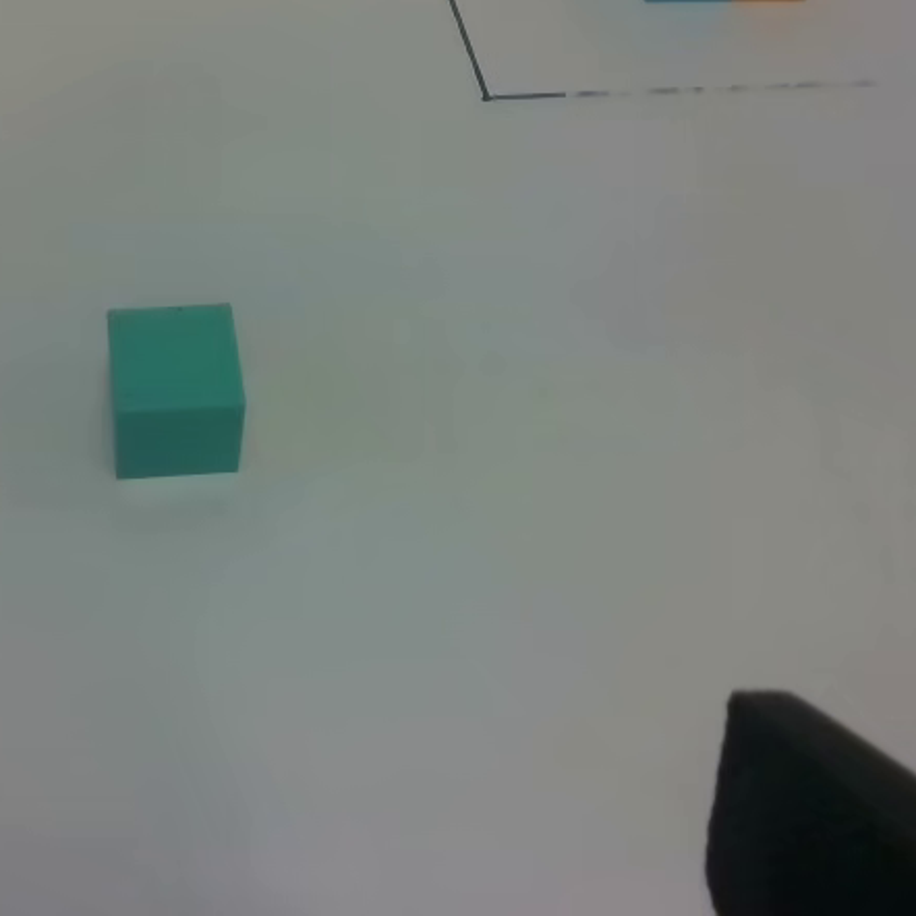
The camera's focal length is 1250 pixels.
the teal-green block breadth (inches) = 1.6
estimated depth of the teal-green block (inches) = 15.0
